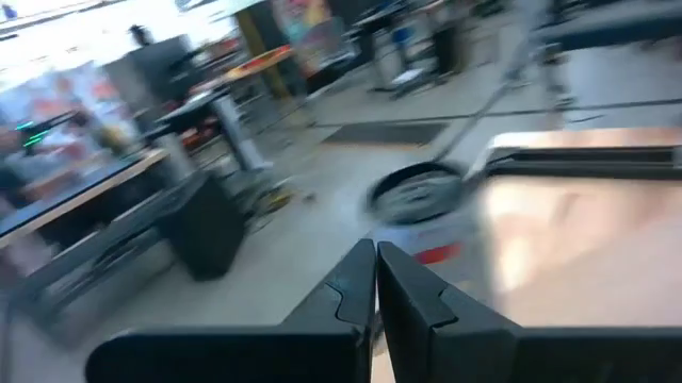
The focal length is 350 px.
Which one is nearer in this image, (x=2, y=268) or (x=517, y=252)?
(x=517, y=252)

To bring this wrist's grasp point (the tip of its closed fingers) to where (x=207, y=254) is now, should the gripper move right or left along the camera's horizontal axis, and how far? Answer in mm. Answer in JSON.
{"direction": "left", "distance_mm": 883}

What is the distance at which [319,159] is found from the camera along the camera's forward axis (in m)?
3.483

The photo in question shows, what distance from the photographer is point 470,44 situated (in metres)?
4.424

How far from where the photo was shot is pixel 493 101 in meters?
3.134

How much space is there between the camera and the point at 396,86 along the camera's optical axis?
430.9 centimetres

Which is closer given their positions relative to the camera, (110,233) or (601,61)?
(110,233)

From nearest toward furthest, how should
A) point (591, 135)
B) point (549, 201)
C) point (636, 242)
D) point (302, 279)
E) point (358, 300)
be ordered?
point (358, 300), point (636, 242), point (549, 201), point (591, 135), point (302, 279)

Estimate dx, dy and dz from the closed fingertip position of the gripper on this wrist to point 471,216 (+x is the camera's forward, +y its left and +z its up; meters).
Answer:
(0.037, -0.044, 0.010)

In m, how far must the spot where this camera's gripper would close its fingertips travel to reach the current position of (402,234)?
0.049

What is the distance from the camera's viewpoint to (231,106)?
130.12 inches

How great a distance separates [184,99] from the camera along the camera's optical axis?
9.562 ft

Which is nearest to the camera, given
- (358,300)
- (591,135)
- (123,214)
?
(358,300)

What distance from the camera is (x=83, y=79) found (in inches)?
133.61

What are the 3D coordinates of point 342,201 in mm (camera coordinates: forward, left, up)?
(2610, 10, -52)

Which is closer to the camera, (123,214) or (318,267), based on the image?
(318,267)

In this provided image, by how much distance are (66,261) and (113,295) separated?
2.169 feet

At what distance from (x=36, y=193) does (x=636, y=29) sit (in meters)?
2.978

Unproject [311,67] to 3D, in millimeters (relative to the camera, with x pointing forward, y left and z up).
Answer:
(5333, 499, 1971)

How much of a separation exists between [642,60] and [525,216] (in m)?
3.217

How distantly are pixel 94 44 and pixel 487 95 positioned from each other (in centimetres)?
416.2

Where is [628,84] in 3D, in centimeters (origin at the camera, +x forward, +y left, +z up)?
(251.9, -209.8, 81.4)

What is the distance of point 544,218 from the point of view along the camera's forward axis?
54.2cm

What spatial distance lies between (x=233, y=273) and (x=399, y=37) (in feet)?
11.841

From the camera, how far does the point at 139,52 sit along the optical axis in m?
2.572

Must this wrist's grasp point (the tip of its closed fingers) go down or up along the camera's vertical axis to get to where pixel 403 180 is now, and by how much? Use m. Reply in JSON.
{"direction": "up", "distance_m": 0.027}

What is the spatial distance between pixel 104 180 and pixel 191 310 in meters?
0.989
